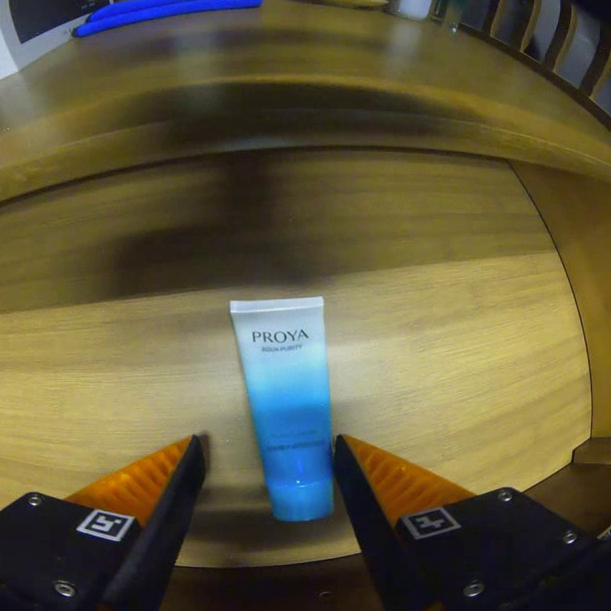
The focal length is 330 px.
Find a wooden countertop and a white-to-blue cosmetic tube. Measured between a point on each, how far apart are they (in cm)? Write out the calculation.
Wooden countertop: pixel (258, 63), depth ≈ 8.0 cm
White-to-blue cosmetic tube: pixel (286, 403), depth ≈ 13.9 cm
Offset in the image plane ≈ 14.3 cm
Depth offset = 13.9 - 8.0 = 5.9 cm
Straight-line distance = √(offset in the image plane² + depth offset²) = √(14.3² + 5.9²) = 15.5 cm
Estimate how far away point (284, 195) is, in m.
0.19
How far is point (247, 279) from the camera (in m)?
0.17
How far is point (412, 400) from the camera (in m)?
0.16
